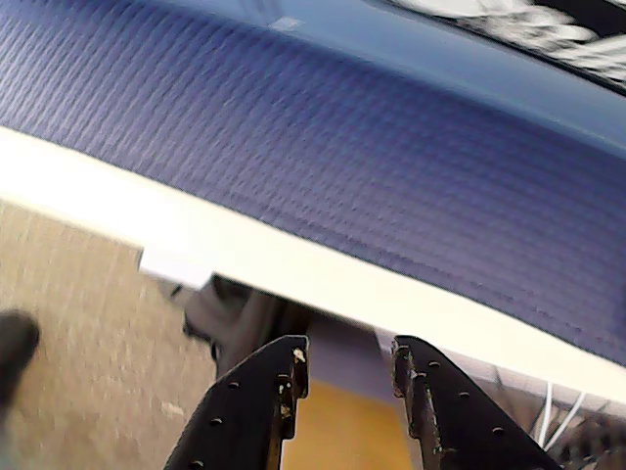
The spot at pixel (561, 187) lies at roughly 0.217 meters from the camera.
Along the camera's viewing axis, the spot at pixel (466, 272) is 0.219 meters out.
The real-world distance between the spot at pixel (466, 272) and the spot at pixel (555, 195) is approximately 0.041 meters.
